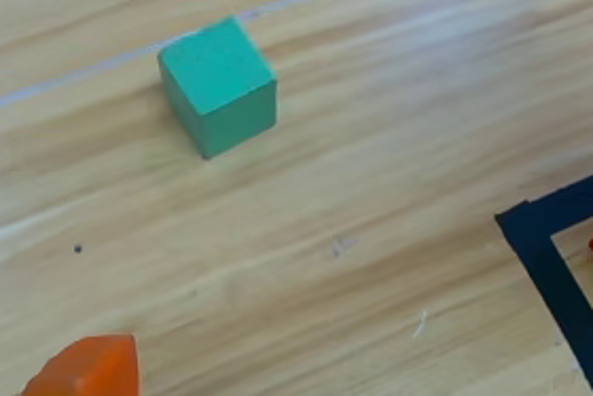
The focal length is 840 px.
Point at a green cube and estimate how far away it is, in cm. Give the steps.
Position in the image: (221, 87)
Edge pixels: (193, 31), (246, 138)
Apparent size = √((246 - 193)² + (138 - 31)²) = 119 px
Real size ≈ 5.4 cm
Depth = focal length × real size / apparent size = 840 × 5.4 / 119 = 38.1 cm
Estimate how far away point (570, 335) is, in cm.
39.2
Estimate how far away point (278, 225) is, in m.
0.399
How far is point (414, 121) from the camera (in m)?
0.422
